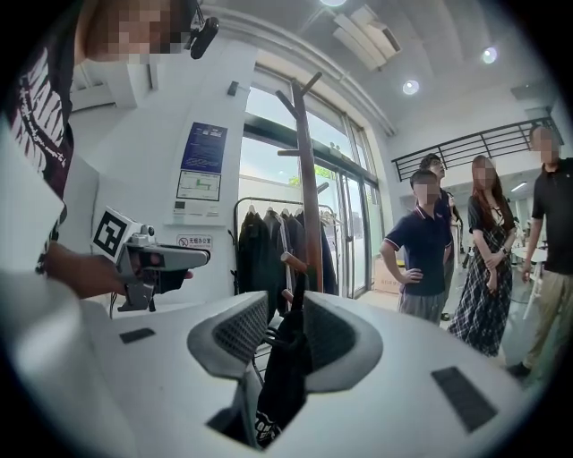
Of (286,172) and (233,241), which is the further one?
(286,172)

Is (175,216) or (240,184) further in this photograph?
(240,184)

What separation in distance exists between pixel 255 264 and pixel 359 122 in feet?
15.561

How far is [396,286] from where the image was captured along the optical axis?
1.932m

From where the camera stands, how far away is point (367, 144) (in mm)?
3289

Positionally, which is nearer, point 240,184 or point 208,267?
point 208,267

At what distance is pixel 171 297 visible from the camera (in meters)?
0.688

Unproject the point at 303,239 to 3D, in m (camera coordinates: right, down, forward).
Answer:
(0.123, 0.086, 0.954)

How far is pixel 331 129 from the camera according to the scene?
2569 mm

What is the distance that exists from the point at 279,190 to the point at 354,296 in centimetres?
223.2

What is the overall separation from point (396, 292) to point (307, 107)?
4005mm

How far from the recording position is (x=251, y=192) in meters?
1.391

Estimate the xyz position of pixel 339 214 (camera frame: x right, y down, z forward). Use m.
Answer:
(0.873, -0.213, 2.130)

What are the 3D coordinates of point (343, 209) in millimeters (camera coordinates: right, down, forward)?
(943, -291, 2142)

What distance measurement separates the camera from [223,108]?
937 mm

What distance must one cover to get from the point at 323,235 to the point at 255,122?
1541 millimetres

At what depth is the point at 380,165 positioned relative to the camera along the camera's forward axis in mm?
3068

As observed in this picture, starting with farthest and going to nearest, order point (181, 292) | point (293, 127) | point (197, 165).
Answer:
1. point (293, 127)
2. point (197, 165)
3. point (181, 292)

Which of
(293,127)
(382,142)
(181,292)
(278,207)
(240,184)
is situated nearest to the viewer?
(181,292)

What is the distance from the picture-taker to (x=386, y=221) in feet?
9.768

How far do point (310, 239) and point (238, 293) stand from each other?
0.823 metres

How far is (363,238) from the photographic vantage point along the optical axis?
249.5 centimetres

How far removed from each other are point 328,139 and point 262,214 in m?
2.350
